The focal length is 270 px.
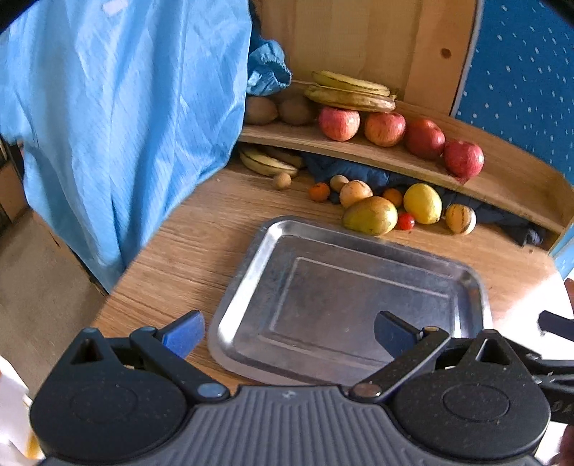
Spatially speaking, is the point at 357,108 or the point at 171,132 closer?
the point at 171,132

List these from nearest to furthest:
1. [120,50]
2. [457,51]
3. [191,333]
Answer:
[191,333], [120,50], [457,51]

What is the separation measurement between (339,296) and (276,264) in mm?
82

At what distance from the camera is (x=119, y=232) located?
0.327 metres

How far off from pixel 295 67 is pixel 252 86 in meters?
0.093

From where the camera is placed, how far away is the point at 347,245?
33.1 centimetres

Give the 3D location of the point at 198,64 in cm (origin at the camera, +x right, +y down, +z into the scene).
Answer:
(-13.1, -26.7, 30.5)

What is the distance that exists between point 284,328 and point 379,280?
0.127 m

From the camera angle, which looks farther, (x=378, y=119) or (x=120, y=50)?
(x=378, y=119)

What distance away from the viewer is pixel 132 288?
0.902 feet

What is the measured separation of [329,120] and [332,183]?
9.7cm

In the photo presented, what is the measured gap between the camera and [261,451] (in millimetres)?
41

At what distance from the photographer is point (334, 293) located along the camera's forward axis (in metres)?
0.289

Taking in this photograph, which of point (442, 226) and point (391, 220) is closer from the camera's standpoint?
point (391, 220)

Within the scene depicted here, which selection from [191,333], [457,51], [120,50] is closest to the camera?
[191,333]

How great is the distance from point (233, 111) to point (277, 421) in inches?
16.01

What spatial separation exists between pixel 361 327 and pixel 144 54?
40.6cm

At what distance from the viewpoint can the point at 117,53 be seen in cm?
18.4

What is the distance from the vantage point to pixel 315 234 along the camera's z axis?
1.105 ft

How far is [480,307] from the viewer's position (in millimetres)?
259

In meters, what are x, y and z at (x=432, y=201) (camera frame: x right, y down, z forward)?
(0.209, -0.065, 0.338)

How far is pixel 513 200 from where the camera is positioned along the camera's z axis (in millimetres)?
328

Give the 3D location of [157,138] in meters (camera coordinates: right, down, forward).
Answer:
(-0.166, -0.138, 0.288)
